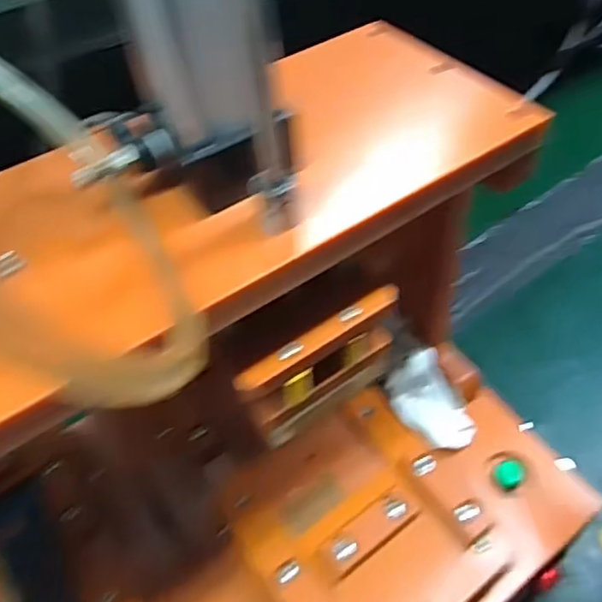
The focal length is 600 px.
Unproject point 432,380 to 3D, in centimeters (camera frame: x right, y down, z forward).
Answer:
(9.1, 5.3, 42.1)

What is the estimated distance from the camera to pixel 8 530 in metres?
0.38

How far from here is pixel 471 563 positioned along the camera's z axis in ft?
1.12

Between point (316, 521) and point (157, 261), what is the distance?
20.5 cm

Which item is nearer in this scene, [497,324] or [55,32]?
[55,32]

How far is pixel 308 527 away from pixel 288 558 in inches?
0.78

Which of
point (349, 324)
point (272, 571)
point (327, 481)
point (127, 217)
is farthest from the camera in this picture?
point (327, 481)

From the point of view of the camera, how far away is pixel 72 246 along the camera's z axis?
0.726ft

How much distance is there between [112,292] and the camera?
20.1 cm

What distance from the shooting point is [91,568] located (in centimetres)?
35.8

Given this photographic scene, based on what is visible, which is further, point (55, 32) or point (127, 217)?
point (55, 32)

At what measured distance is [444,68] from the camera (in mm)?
283

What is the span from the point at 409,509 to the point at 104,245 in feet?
0.76

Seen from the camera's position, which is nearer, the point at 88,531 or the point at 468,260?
the point at 88,531

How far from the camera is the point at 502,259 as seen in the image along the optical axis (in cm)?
66.9

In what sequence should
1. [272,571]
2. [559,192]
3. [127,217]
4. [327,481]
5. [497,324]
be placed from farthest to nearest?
[559,192] > [497,324] > [327,481] > [272,571] > [127,217]

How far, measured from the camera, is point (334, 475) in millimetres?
374

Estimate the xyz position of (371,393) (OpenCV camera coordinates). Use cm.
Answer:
(4.8, 6.1, 41.3)

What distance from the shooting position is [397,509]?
13.84 inches

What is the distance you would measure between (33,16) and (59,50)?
1.8cm

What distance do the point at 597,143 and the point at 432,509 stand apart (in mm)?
865

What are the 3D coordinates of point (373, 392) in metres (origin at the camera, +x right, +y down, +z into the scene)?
(0.050, 0.060, 0.415)

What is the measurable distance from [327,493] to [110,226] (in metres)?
0.21
